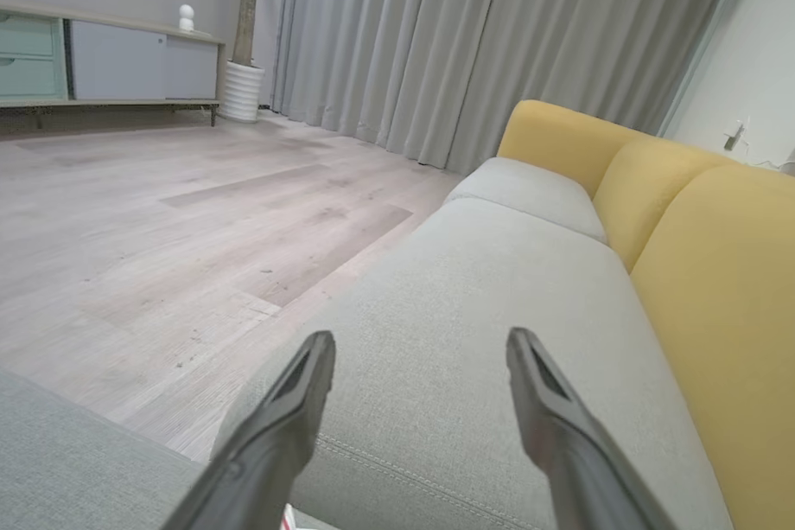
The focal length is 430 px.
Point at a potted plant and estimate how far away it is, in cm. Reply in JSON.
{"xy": [244, 73], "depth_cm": 271.2}
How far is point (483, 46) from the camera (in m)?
2.945
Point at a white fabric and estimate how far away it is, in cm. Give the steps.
Pixel: (422, 43)
Opposite edges: (276, 67), (682, 67)
Apparent span = 682 − 276 = 406 px
Real span ≈ 294.7 cm
Distance = focal length × real span ÷ apparent span = 430 × 294.7 ÷ 406 = 312.1 cm
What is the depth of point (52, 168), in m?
1.538
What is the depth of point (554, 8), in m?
2.740
